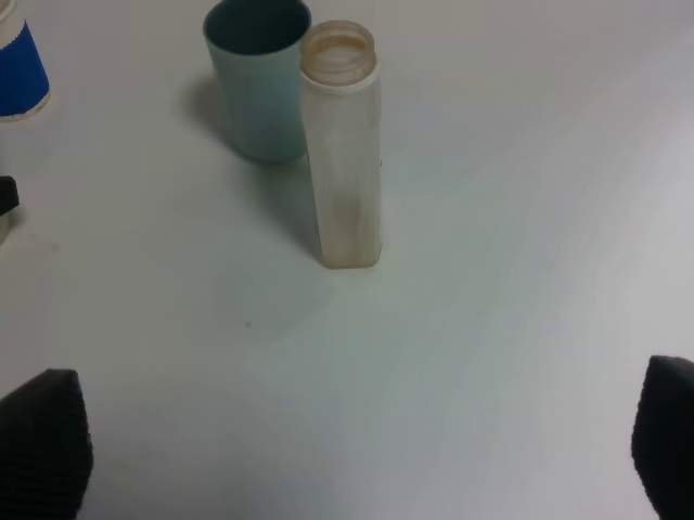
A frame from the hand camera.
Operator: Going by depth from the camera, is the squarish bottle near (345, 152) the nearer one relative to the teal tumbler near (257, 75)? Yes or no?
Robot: Yes.
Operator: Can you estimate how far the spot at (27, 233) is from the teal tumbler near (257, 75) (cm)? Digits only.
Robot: 18.0
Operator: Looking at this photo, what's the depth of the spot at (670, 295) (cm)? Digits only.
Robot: 39.7
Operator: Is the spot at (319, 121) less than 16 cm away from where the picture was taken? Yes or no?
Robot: No.
